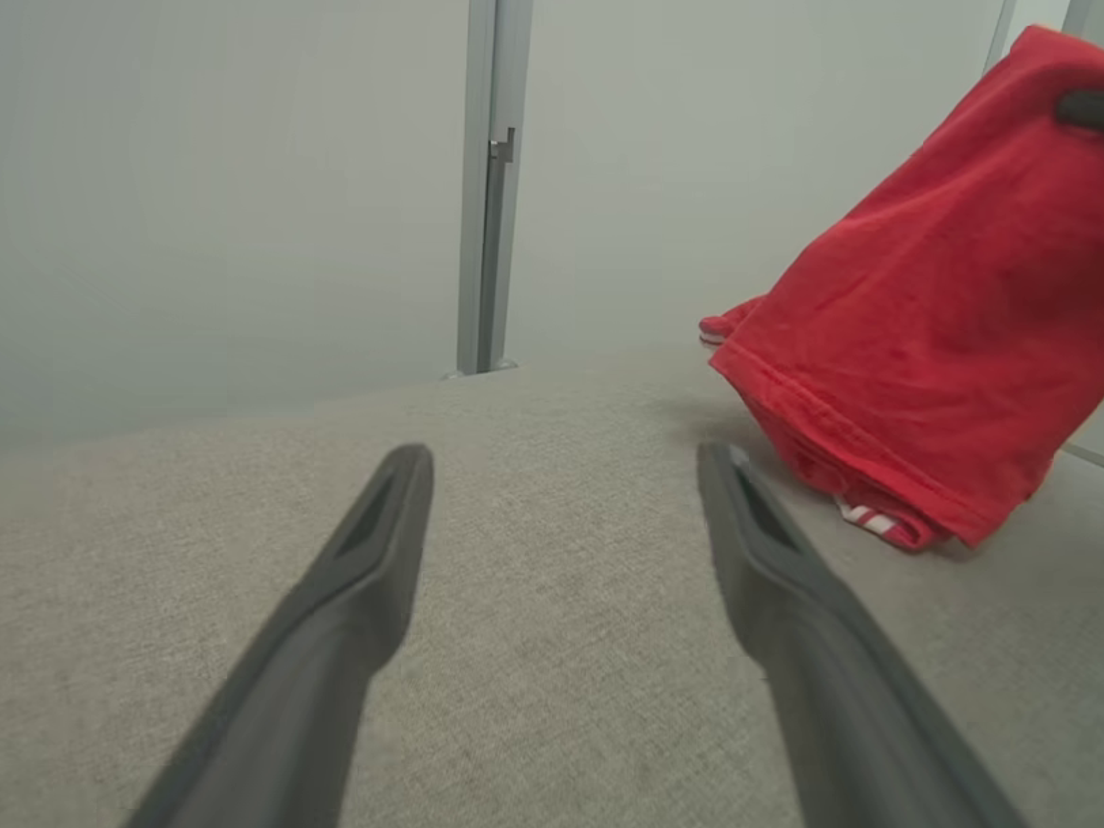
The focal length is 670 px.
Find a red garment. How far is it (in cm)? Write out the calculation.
Position in the image: (946, 332)
Endpoints: (887, 178), (1100, 399)
Size in pixels = √((1100 − 887)² + (399 − 178)²) = 307 px
Real size ≈ 13.4 cm
Distance = focal length × real size / size in pixels = 670 × 13.4 / 307 = 29.2 cm
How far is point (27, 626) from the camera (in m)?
0.191
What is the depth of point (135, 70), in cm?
47.9
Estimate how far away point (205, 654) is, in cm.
18.8
